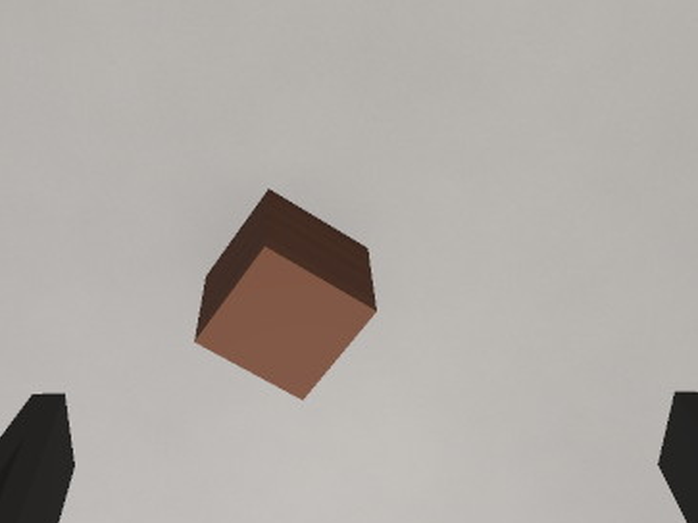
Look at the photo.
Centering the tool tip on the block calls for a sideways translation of 1.0cm left.
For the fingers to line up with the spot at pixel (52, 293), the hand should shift 5.7cm left.
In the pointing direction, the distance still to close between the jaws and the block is 4.4cm.
